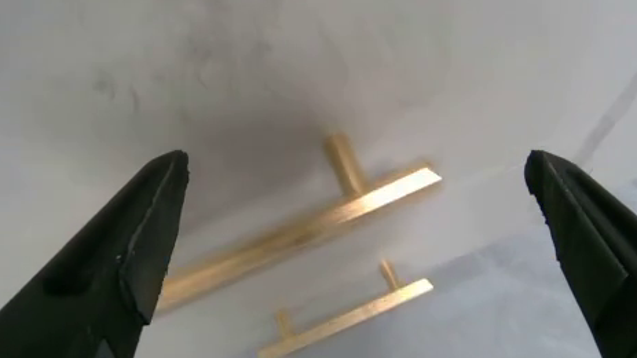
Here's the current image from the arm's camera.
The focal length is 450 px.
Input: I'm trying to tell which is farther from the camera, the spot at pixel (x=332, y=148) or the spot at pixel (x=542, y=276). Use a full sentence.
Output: From the camera's viewpoint, the farther of the spot at pixel (x=332, y=148) and the spot at pixel (x=542, y=276) is the spot at pixel (x=542, y=276).
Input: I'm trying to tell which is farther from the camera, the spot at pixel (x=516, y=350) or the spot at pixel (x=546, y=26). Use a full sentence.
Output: From the camera's viewpoint, the farther of the spot at pixel (x=516, y=350) and the spot at pixel (x=546, y=26) is the spot at pixel (x=516, y=350).
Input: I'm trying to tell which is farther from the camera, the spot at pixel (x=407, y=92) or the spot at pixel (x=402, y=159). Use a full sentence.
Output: From the camera's viewpoint, the farther of the spot at pixel (x=407, y=92) and the spot at pixel (x=402, y=159) is the spot at pixel (x=402, y=159).
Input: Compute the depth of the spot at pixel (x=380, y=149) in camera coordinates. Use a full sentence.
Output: From where the picture was taken, the spot at pixel (x=380, y=149) is about 0.226 metres away.
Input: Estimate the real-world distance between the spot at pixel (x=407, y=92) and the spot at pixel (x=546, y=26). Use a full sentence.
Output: The estimated distance from the spot at pixel (x=546, y=26) to the spot at pixel (x=407, y=92) is 0.070 metres.
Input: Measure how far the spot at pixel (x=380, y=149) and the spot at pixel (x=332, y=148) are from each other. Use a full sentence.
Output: The spot at pixel (x=380, y=149) and the spot at pixel (x=332, y=148) are 0.033 metres apart.
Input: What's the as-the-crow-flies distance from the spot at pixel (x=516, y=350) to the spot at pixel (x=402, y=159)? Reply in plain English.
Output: Straight-line distance, the spot at pixel (x=516, y=350) to the spot at pixel (x=402, y=159): 0.422 metres.
